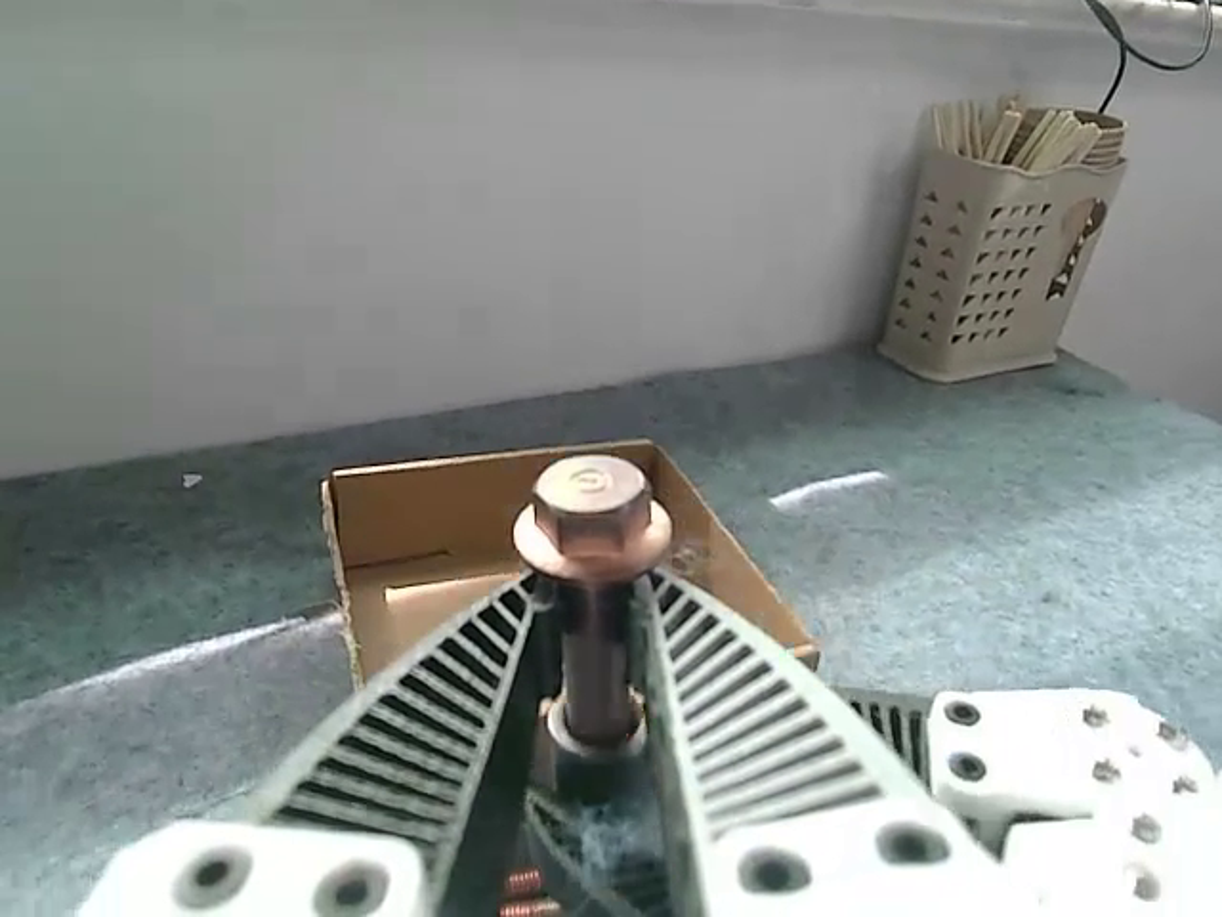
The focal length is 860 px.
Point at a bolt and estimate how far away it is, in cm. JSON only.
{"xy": [592, 497], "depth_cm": 11.4}
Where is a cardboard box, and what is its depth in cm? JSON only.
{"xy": [417, 530], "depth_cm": 39.3}
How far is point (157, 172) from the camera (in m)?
0.393
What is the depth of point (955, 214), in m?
0.588
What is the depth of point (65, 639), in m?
0.342
